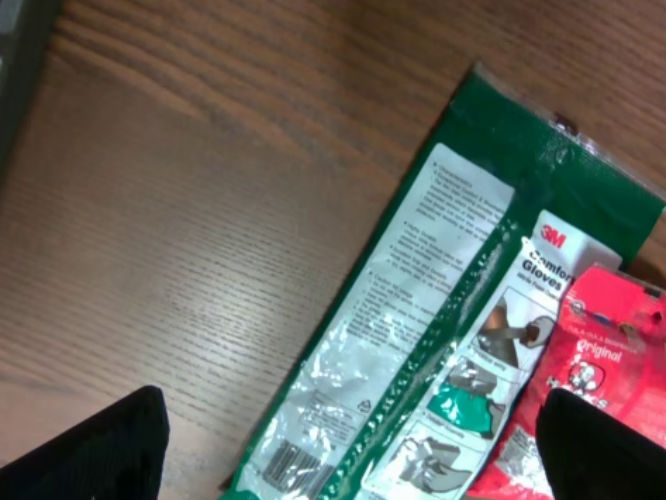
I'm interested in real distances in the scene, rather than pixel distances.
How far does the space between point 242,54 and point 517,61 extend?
146 mm

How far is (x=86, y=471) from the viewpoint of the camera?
7.1 centimetres

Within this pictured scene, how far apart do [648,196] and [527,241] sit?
0.079 meters

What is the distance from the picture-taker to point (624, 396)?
243mm

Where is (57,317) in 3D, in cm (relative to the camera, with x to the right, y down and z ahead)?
(-16.2, 4.0, 27.3)

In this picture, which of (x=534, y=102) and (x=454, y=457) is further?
(x=454, y=457)

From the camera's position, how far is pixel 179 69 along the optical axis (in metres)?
0.243

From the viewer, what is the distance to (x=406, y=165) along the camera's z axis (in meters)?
0.253

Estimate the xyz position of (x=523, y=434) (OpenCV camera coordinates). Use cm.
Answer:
(11.3, 10.9, 26.5)

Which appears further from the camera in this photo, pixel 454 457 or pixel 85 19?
pixel 454 457

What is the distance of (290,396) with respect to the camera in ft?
0.897

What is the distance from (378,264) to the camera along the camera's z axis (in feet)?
0.834

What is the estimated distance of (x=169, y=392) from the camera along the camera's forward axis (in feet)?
0.926

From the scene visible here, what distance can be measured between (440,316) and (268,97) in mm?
153

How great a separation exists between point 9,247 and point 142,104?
0.370 feet

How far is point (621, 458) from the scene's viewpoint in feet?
0.210

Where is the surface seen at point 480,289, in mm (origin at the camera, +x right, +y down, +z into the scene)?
(83, 22, 252)

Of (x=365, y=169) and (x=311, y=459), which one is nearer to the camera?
(x=365, y=169)

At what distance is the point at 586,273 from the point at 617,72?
0.365ft

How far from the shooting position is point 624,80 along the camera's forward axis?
24.3cm

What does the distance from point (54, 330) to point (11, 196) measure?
0.080 metres
